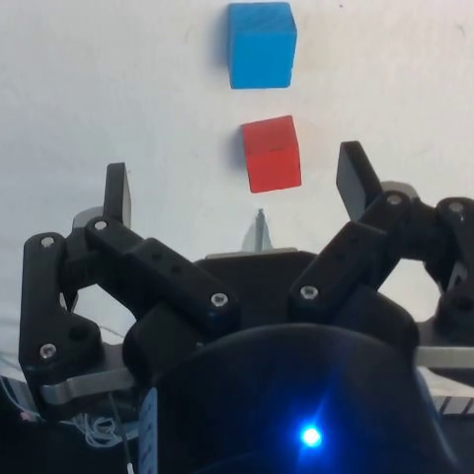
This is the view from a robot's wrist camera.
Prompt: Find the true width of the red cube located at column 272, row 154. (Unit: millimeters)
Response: 47 millimetres

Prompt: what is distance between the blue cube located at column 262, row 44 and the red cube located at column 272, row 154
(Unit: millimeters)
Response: 110 millimetres

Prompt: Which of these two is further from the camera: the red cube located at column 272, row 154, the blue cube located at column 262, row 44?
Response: the red cube

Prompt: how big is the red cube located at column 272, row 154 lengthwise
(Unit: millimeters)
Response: 67 millimetres

